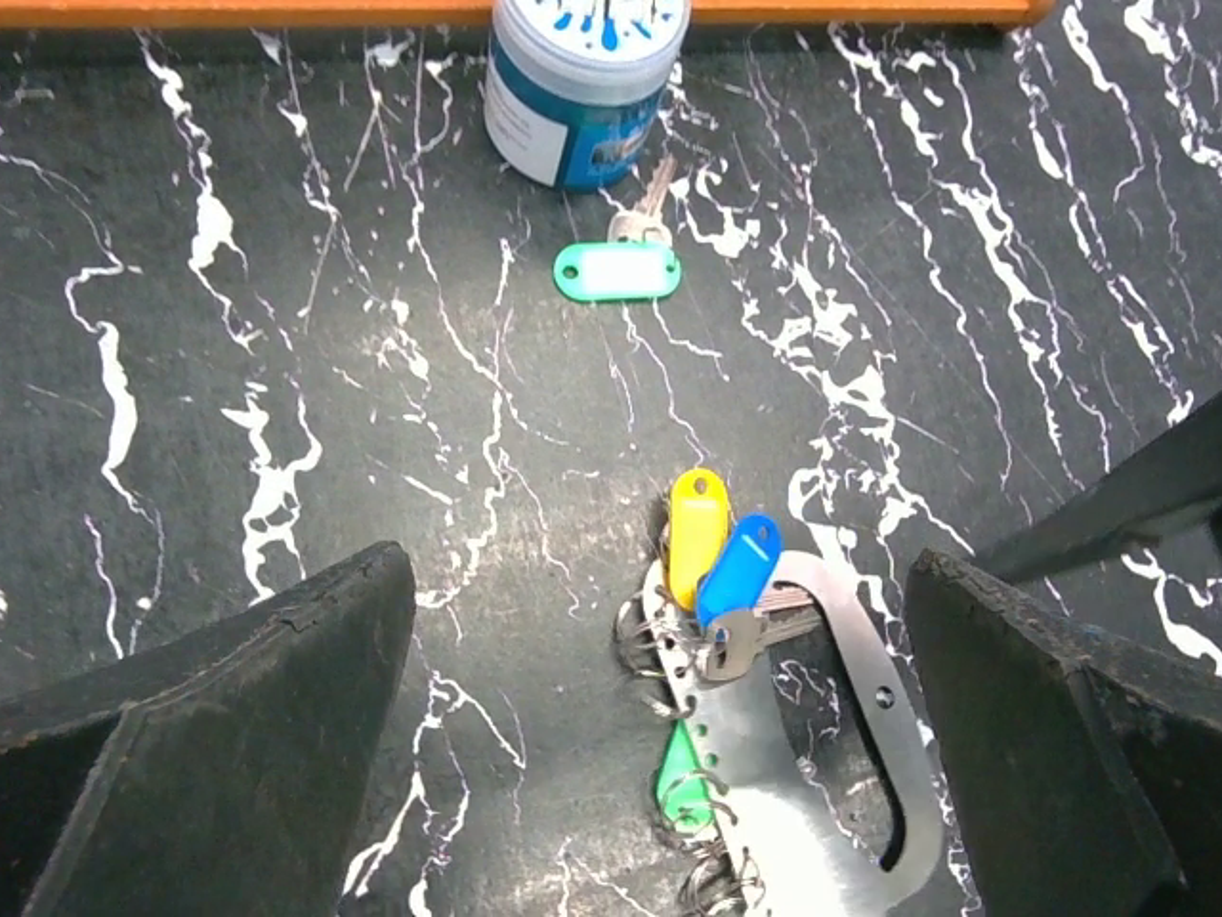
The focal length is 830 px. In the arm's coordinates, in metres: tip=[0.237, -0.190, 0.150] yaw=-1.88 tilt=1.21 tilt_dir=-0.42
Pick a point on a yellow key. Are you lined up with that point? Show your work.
Yellow key: at (699, 497)
Going straight down, the gripper lands at: (544, 642)
Error right in the image ≈ 0.048 m
Error up in the image ≈ 0.048 m
Image right, in the arm's axes = (cos(yaw), sin(yaw)) = (cos(-1.88), sin(-1.88)) = (-0.304, -0.953)
Image up, in the arm's axes = (-sin(yaw), cos(yaw)) = (0.953, -0.304)
Move = error right · image right + error up · image up = 0.048 · (-0.304, -0.953) + 0.048 · (0.953, -0.304) = (0.031, -0.060) m
Goal = tip + move = (0.237, -0.190) + (0.031, -0.060) = (0.268, -0.250) m
Distance to move = √(0.031² + (-0.060)²) = 0.068 m
Lined up (within 0.02 m)? 0.068 ≥ 0.02, so no
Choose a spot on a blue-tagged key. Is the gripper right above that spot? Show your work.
Blue-tagged key: at (737, 577)
Going straight down, the gripper lands at: (544, 642)
Error right in the image ≈ 0.058 m
Error up in the image ≈ 0.020 m
Image right, in the arm's axes = (cos(yaw), sin(yaw)) = (cos(-1.88), sin(-1.88)) = (-0.304, -0.953)
Image up, in the arm's axes = (-sin(yaw), cos(yaw)) = (0.953, -0.304)
Move = error right · image right + error up · image up = 0.058 · (-0.304, -0.953) + 0.020 · (0.953, -0.304) = (0.001, -0.061) m
Goal = tip + move = (0.237, -0.190) + (0.001, -0.061) = (0.238, -0.251) m
Distance to move = √(0.001² + (-0.061)²) = 0.061 m
Lined up (within 0.02 m)? 0.061 ≥ 0.02, so no
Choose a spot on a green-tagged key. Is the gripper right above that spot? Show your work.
Green-tagged key: at (610, 272)
Going straight down, the gripper lands at: (544, 642)
Error right in the image ≈ 0.017 m
Error up in the image ≈ 0.138 m
Image right, in the arm's axes = (cos(yaw), sin(yaw)) = (cos(-1.88), sin(-1.88)) = (-0.304, -0.953)
Image up, in the arm's axes = (-sin(yaw), cos(yaw)) = (0.953, -0.304)
Move = error right · image right + error up · image up = 0.017 · (-0.304, -0.953) + 0.138 · (0.953, -0.304) = (0.126, -0.058) m
Goal = tip + move = (0.237, -0.190) + (0.126, -0.058) = (0.363, -0.248) m
Distance to move = √(0.126² + (-0.058)²) = 0.139 m
Lined up (within 0.02 m)? 0.139 ≥ 0.02, so no
